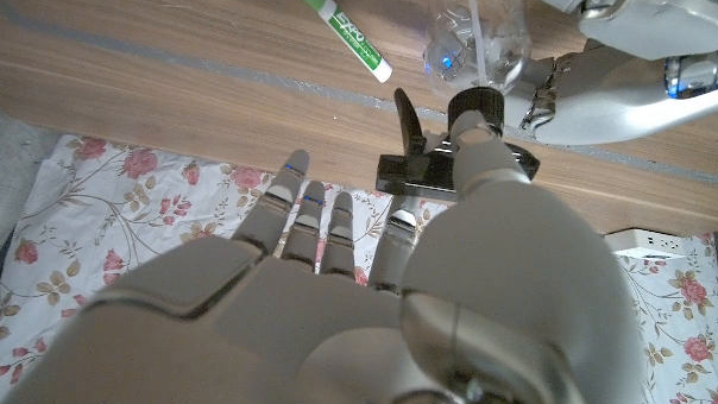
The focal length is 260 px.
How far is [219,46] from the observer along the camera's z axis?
1.013ft

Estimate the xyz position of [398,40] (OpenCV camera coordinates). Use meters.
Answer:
(0.041, -0.151, 0.274)

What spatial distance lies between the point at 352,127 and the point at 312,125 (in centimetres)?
6.3

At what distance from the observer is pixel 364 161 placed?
1.591ft

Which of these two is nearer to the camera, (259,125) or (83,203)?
(259,125)

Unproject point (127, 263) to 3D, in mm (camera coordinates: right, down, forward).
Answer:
(-424, 105, 493)

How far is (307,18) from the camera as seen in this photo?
0.268m

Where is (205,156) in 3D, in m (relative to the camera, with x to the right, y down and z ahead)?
(-0.306, -0.083, 0.540)

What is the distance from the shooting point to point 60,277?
46.1 cm

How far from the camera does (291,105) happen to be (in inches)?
14.88

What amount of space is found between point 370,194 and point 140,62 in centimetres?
42.3

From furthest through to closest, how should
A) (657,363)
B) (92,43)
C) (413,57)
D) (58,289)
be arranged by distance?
(657,363) > (58,289) > (92,43) > (413,57)

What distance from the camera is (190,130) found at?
0.465 m

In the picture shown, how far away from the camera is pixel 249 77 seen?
34.5cm

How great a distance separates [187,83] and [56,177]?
1.237 ft

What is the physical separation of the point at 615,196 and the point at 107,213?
96.8cm

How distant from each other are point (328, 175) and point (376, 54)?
29.8cm

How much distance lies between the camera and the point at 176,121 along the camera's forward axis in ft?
1.470

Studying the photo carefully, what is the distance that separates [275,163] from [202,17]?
0.271 m

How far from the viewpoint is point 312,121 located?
1.330 feet

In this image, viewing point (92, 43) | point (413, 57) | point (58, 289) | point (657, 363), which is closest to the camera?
point (413, 57)

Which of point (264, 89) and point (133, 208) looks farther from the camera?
point (133, 208)

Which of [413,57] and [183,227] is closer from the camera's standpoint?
[413,57]
